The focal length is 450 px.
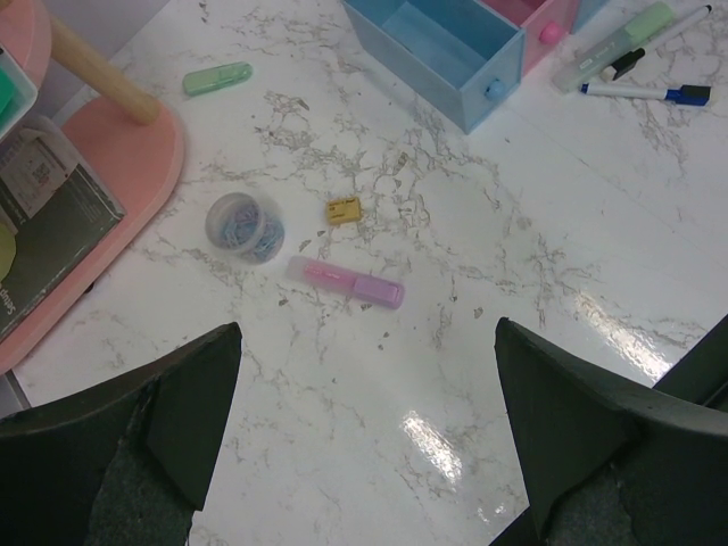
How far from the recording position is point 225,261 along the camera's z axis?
1.550 ft

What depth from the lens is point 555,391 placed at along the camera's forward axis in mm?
100

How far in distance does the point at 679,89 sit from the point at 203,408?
18.50 inches

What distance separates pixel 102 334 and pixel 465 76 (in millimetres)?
476

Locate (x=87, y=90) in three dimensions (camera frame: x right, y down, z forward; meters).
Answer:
(-0.370, -0.240, 0.575)

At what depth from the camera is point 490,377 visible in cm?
38.7

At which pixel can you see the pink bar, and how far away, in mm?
[347,283], 424 mm

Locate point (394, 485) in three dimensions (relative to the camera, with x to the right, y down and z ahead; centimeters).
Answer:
(2.1, 18.3, 38.5)

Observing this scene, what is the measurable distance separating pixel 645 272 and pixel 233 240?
0.367 meters

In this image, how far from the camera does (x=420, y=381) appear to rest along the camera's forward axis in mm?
400

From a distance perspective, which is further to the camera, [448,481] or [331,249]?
[331,249]

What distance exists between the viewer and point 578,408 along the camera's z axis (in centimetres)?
8.9

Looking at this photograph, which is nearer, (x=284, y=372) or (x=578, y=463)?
(x=578, y=463)

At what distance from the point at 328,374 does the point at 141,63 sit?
46.7cm

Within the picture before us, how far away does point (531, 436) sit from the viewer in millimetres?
115

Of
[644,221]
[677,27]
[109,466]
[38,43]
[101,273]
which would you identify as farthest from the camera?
[101,273]

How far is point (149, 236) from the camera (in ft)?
1.647

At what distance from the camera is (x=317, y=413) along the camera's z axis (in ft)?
1.360
